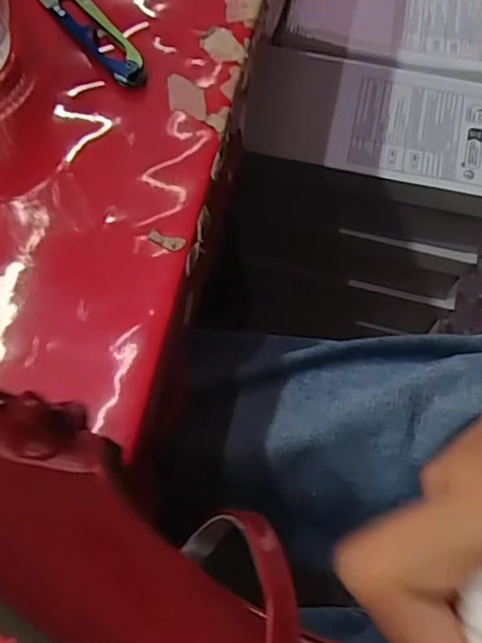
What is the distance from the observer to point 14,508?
168mm

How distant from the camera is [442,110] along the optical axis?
53.4 centimetres

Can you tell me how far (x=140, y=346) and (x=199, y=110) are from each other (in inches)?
4.92

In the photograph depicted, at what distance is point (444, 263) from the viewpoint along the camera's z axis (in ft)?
1.995

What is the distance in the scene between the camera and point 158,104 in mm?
305

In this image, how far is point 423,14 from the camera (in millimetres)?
556

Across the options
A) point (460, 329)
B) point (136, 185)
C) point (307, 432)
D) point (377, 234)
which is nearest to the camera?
point (136, 185)

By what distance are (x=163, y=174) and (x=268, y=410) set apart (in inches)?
5.84

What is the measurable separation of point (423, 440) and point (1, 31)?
30.7cm

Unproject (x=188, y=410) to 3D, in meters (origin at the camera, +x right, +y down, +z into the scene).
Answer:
(-0.031, 0.053, 0.351)

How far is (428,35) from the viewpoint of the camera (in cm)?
56.0

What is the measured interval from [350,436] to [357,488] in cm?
3.1

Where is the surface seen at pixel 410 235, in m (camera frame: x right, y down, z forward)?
(0.167, -0.085, 0.592)

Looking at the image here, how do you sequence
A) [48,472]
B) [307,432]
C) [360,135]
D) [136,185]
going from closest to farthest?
[48,472] → [136,185] → [307,432] → [360,135]

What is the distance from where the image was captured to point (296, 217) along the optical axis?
2.026 feet

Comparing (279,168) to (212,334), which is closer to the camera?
(212,334)

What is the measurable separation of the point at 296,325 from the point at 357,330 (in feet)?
0.272

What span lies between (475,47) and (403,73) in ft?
0.261

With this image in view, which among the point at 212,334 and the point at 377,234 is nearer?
the point at 212,334

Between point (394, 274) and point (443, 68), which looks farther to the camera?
point (394, 274)

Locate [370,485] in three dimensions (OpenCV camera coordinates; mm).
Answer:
(74, 93, 337)

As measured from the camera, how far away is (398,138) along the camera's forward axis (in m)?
0.529

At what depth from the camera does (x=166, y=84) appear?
30.7cm
